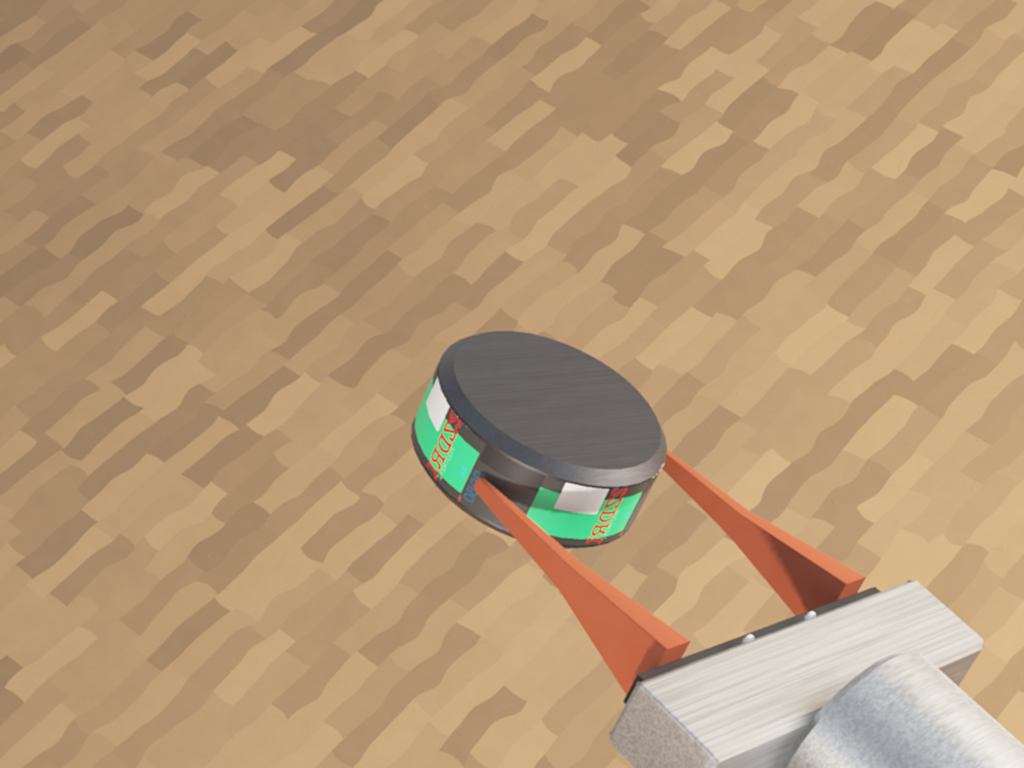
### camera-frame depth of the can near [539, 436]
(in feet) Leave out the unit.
2.6

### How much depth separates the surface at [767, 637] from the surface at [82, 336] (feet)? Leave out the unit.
6.0

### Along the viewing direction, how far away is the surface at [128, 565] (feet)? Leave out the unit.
7.8

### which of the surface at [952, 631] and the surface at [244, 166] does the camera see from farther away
surface at [244, 166]

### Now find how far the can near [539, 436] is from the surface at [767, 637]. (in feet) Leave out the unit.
0.3

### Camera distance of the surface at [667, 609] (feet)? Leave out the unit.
7.5

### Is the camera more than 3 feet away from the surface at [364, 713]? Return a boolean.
true

